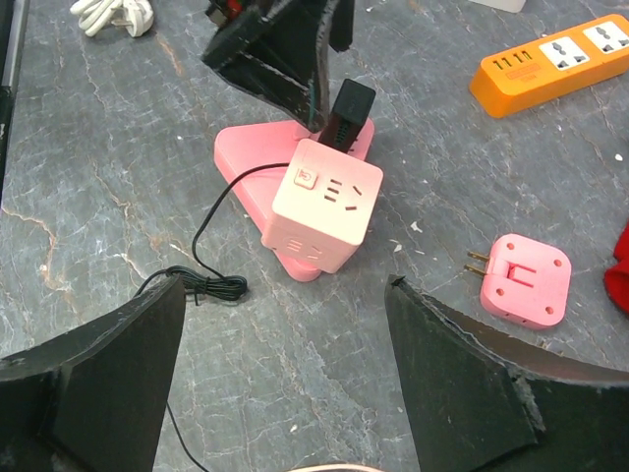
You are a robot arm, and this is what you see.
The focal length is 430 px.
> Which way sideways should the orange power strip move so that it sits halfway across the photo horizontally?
Left
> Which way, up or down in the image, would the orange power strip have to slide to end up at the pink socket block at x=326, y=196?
Down
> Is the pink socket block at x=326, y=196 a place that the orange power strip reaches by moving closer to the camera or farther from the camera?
Closer
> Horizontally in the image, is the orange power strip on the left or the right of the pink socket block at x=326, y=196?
Right
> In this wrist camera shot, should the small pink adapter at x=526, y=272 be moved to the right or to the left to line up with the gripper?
Left
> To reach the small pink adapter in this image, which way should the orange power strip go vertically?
Down
